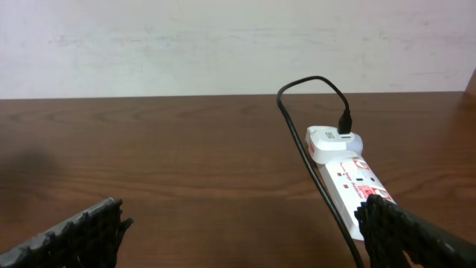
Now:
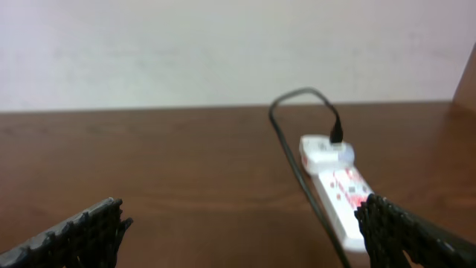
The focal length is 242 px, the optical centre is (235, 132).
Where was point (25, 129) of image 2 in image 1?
[32, 116]
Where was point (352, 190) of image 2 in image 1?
[360, 179]
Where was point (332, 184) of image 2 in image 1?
[339, 174]
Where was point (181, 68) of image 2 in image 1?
[186, 56]
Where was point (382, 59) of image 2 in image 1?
[393, 48]
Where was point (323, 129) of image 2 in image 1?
[332, 119]
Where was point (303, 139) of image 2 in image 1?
[310, 128]
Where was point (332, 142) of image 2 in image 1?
[340, 132]
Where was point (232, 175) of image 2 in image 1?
[238, 163]
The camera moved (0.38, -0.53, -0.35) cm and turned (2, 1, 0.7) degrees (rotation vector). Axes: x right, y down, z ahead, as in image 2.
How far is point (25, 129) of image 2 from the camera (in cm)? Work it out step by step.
Same point in image 1: (32, 116)
Lens distortion: small
With the camera's turn undone = (32, 116) rotated by (-2, -1, -0.7) degrees = (25, 127)
Parallax in y = 127 - 129 = -2 px, too small to triangulate
Estimated depth ≈ 56.8 cm
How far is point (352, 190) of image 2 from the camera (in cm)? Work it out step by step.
Same point in image 1: (360, 179)
Lens distortion: small
With the camera's turn undone = (360, 179) rotated by (-2, -1, -0.7) degrees = (356, 186)
Parallax in x = 356 - 352 = 4 px, too small to triangulate
Estimated depth ≈ 31.7 cm
